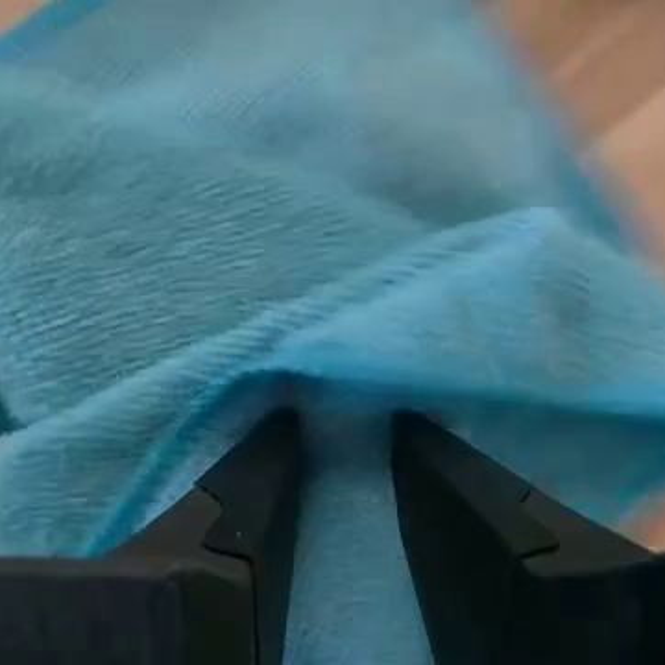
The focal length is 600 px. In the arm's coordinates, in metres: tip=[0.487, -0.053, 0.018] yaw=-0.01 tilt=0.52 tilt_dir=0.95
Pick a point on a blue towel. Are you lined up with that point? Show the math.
Blue towel: pixel (313, 316)
Spot straight below the gripper: (353, 442)
Offset right in the image ≈ -0.010 m
Offset up in the image ≈ 0.022 m
Image right, in the arm's axes = (cos(yaw), sin(yaw)) = (cos(-0.01), sin(-0.01)) = (1.000, -0.010)
Image up, in the arm's axes = (-sin(yaw), cos(yaw)) = (0.010, 1.000)
Move = offset right × image right + offset up × image up = -0.010 × (1.000, -0.010) + 0.022 × (0.010, 1.000) = (-0.010, 0.022) m
Goal = tip + move = (0.487, -0.053) + (-0.010, 0.022) = (0.477, -0.031) m
Distance to move = √((-0.010)² + 0.022²) = 0.024 m
Lined up (within 0.02 m)? 0.024 ≥ 0.02, so no
